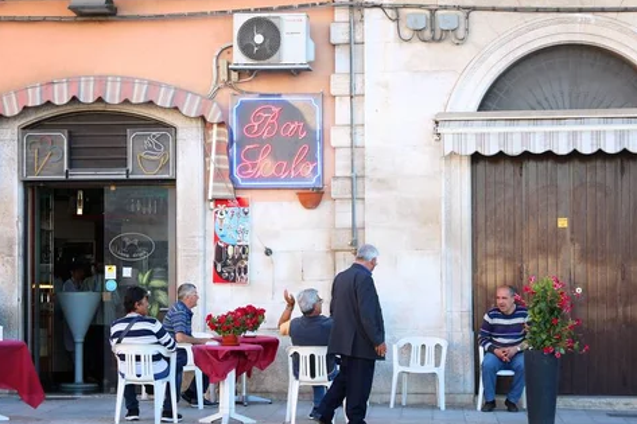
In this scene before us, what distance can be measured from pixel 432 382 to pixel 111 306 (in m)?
3.87

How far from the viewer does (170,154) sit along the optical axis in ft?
44.7

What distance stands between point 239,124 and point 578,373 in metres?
4.58

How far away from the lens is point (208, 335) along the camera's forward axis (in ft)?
43.0

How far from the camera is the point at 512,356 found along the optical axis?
12.7 metres

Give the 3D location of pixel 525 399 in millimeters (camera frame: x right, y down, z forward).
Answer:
(2055, 1854, 12076)

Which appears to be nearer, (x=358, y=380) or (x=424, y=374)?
(x=358, y=380)

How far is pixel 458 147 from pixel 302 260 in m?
2.13

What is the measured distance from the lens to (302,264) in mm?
13403

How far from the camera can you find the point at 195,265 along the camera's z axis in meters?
13.5

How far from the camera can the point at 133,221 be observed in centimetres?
1402

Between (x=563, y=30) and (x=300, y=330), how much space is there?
14.4ft

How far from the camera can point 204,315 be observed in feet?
44.5

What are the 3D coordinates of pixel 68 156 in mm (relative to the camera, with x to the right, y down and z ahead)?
(-2812, -620, 13805)

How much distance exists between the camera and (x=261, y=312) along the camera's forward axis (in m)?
11.9

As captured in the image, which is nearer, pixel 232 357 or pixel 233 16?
pixel 232 357

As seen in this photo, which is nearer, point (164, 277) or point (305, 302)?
point (305, 302)

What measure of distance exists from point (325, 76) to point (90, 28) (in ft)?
8.87

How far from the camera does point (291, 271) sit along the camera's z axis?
13.4 meters

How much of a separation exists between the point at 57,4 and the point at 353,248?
4.34 metres

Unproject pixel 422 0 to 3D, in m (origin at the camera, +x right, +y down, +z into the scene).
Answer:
(1.12, -2.29, 13.27)
